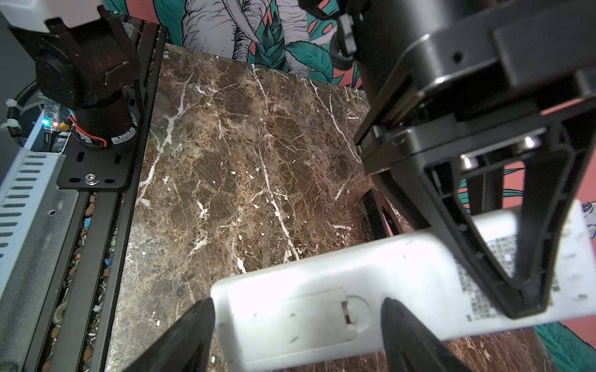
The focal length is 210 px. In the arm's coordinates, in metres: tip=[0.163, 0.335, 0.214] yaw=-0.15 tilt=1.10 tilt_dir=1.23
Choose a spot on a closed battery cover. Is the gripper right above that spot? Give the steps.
Closed battery cover: at (318, 318)
Going straight down, the gripper lands at: (286, 314)
Gap right in the image ≈ 0.014 m
Gap up in the image ≈ -0.002 m
Image right, in the arm's axes = (cos(yaw), sin(yaw)) = (cos(-0.15), sin(-0.15)) = (0.989, -0.149)
Image up, in the arm's axes = (-sin(yaw), cos(yaw)) = (0.149, 0.989)
Move = gap right · image right + gap up · image up = 0.014 · (0.989, -0.149) + (-0.002) · (0.149, 0.989) = (0.014, -0.004) m
Target = tip + move = (0.163, 0.335) + (0.014, -0.004) = (0.177, 0.331) m
Length of the move = √(0.014² + (-0.004)²) = 0.015 m
Lined up (within 0.02 m)? 0.015 < 0.02, so yes
